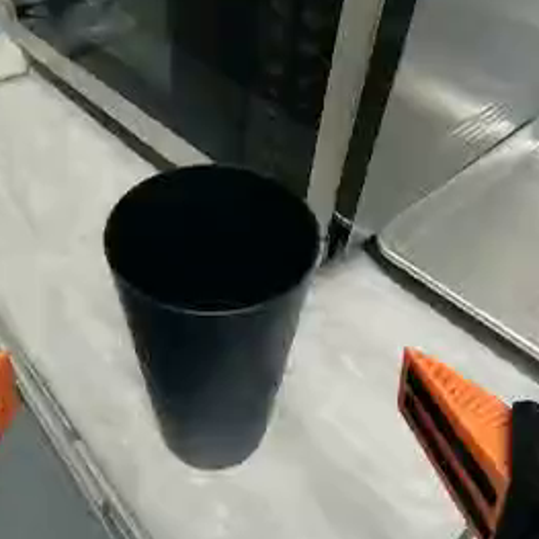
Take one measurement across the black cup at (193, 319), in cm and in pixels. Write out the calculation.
True size: about 7.7 cm
Endpoints: (131, 339), (309, 284)
Size in the image = sqrt((309 - 131)^2 + (339 - 284)^2) = 186 px
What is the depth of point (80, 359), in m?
0.350
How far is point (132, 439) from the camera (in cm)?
31.0
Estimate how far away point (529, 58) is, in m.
0.400
